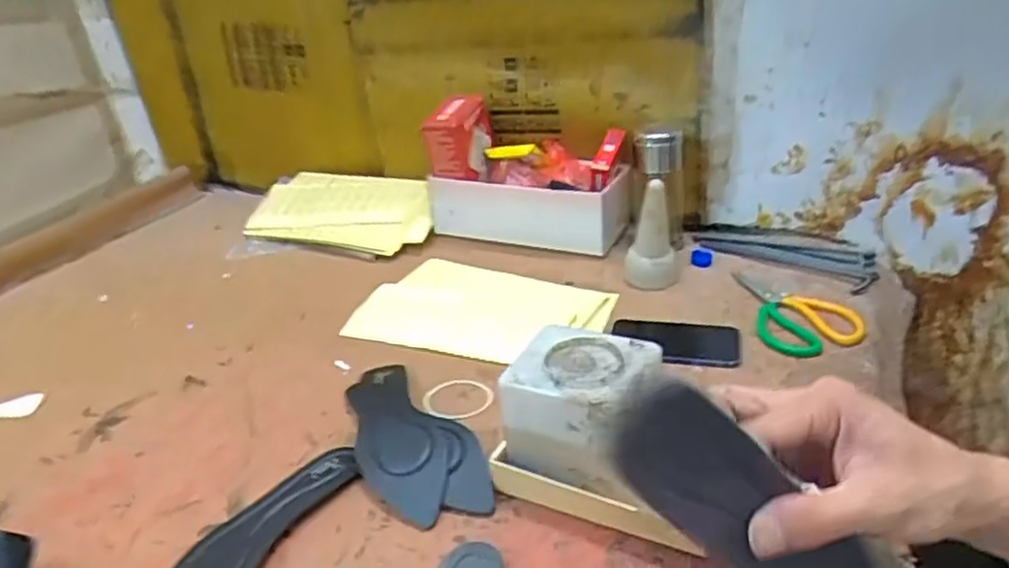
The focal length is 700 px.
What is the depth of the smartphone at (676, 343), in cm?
79.5
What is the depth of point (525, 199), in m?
0.954
